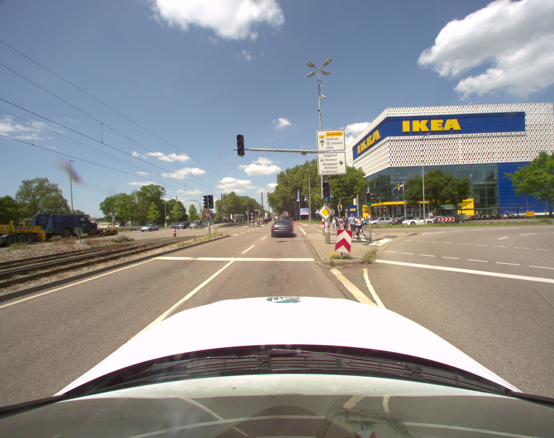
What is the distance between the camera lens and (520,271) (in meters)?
5.78

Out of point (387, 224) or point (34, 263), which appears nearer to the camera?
point (34, 263)

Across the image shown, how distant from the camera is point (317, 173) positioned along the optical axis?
446 inches

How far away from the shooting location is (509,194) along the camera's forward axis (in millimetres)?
59728

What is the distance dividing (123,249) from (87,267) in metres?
5.36

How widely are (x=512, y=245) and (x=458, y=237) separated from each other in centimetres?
449

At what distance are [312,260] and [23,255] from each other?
51.9 ft

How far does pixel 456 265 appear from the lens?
6507mm

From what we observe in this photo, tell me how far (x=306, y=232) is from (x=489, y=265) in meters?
15.0

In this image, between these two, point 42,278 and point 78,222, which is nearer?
point 42,278

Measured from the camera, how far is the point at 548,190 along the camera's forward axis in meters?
41.7

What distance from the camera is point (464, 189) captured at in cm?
3967

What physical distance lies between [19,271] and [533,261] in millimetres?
18402

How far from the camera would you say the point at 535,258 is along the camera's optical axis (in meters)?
7.67

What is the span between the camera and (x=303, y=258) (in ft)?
25.7

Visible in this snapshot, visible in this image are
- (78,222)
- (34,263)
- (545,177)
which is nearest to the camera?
(34,263)

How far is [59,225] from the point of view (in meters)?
25.0

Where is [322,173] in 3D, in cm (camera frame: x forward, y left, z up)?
(1130, -249, 244)

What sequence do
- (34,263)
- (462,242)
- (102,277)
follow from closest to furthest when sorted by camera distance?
(102,277) < (34,263) < (462,242)

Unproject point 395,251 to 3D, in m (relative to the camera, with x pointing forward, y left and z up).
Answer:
(9.48, -5.46, -1.46)

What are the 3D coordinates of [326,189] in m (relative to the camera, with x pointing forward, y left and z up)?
(51.32, -12.30, 7.24)

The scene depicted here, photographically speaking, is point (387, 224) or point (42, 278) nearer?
point (42, 278)

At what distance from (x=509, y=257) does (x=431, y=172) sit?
144 ft
